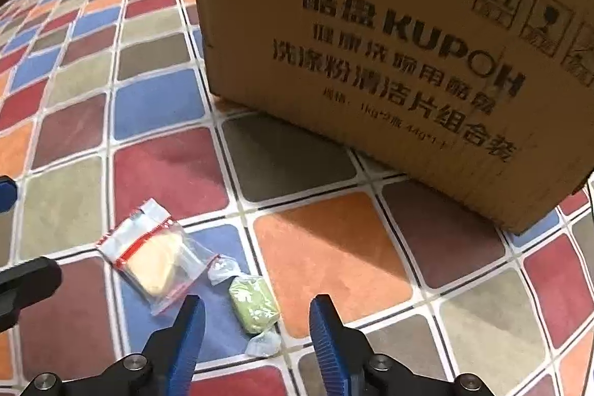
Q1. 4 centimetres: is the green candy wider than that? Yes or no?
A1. no

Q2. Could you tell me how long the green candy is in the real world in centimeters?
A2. 2.7

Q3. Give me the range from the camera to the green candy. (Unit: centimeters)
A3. 13.4

